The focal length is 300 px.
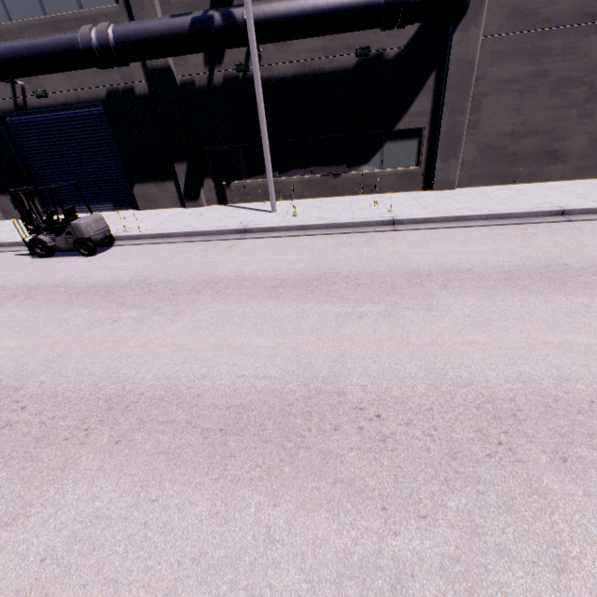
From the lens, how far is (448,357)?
4441 millimetres

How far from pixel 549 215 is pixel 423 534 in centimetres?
1042

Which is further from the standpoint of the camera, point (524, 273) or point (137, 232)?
point (137, 232)

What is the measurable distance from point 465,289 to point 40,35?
17.3 meters

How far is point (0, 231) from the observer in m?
13.2

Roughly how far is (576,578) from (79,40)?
16.5 meters

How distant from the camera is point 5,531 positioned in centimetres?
293

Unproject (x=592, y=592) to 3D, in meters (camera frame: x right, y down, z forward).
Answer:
(2.18, 2.18, 2.21)

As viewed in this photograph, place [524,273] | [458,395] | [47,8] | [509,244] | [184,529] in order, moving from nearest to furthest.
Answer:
[184,529] < [458,395] < [524,273] < [509,244] < [47,8]

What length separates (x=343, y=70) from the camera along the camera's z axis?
11.0 m

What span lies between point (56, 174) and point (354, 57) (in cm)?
1434

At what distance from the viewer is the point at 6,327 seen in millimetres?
6371

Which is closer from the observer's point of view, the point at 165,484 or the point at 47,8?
the point at 165,484

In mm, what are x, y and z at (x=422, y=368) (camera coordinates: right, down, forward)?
(1779, 1014, 4297)

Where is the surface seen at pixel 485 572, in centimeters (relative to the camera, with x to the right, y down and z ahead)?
(148, 217, 236)

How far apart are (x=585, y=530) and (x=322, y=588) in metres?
2.28

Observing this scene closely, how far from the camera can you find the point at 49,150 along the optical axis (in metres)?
13.8

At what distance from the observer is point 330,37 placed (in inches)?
417

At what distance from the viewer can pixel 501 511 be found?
2.71 metres

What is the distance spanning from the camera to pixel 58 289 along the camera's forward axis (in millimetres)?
7871

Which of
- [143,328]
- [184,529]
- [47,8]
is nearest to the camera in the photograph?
[184,529]

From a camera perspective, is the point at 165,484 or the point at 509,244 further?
the point at 509,244

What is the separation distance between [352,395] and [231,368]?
1.88m
